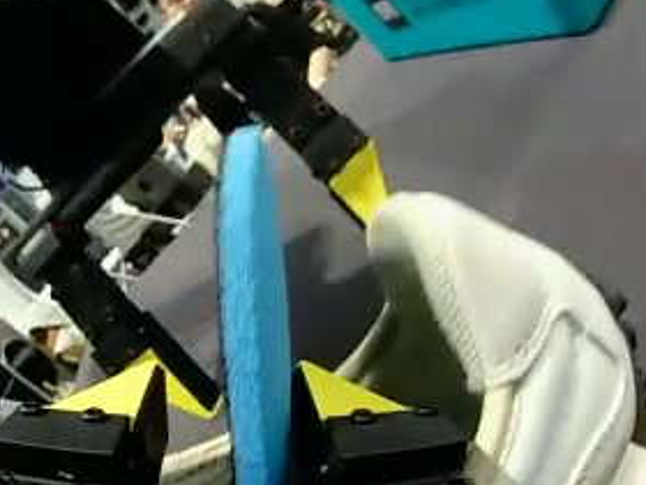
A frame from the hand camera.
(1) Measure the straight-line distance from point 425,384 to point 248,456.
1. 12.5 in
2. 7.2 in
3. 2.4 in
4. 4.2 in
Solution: 3.
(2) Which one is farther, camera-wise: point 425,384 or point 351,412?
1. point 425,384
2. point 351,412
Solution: 1.
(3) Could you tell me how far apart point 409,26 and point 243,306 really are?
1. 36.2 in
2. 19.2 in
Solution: 2.
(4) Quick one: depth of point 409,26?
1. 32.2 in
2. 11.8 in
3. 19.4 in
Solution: 3.
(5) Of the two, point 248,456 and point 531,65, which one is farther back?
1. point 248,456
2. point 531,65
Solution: 2.
